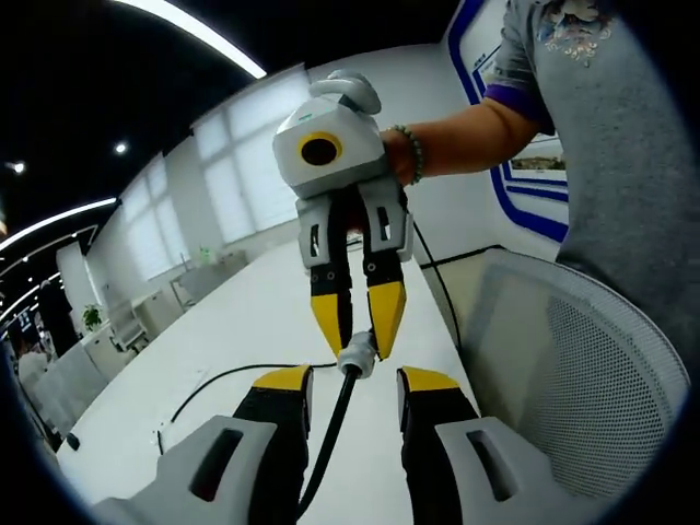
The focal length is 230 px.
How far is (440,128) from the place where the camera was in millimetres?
227

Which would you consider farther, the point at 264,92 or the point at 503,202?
the point at 264,92

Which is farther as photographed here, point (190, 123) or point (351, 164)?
point (190, 123)

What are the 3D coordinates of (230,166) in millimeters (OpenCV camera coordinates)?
(-1610, -1281, 2531)

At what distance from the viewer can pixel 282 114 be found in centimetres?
226.7

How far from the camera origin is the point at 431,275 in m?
2.365

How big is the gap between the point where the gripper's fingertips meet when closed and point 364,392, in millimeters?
249

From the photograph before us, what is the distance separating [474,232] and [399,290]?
266.3 cm

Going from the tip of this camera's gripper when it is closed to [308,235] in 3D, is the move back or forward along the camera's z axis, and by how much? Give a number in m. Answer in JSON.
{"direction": "forward", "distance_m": 0.059}

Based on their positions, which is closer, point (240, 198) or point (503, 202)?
point (503, 202)

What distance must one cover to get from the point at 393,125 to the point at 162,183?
3.675m

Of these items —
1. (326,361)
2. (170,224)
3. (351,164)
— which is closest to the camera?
(351,164)

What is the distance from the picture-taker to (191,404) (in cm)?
34.8

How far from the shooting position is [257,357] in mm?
490

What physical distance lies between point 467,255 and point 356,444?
8.680 ft

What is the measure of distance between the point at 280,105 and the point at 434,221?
7.597 ft

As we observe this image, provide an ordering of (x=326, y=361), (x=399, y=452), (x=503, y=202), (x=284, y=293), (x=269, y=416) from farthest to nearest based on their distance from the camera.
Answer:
1. (x=503, y=202)
2. (x=284, y=293)
3. (x=326, y=361)
4. (x=399, y=452)
5. (x=269, y=416)

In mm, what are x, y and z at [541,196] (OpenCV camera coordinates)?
(1429, -517, 1262)

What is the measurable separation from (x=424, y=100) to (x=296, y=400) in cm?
282.2

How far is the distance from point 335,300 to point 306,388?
0.074m

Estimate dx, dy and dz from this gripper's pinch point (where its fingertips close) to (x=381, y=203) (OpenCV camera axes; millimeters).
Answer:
(17, -102, 46)

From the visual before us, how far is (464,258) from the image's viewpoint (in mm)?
2513

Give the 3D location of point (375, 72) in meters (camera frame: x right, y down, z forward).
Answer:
(0.258, -2.201, 1.971)

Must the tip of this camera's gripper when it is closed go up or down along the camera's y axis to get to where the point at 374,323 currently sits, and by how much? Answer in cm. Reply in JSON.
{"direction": "up", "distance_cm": 2.2}

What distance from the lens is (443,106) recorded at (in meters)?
2.001

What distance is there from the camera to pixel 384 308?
13.9 cm

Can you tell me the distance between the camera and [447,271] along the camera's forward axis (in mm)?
2365
